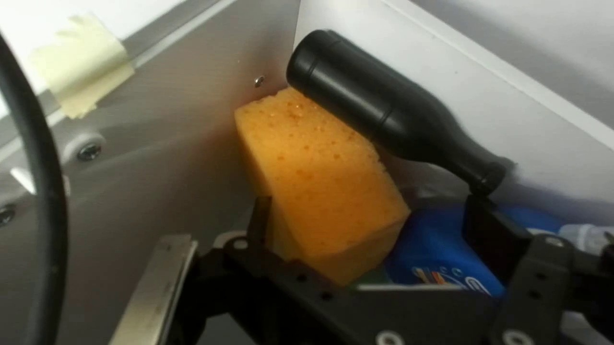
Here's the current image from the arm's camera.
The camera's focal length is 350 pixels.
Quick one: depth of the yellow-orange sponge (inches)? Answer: Roughly 6.7 inches
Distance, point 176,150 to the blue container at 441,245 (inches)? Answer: Roughly 5.2 inches
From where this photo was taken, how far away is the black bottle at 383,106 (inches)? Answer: Roughly 6.4 inches
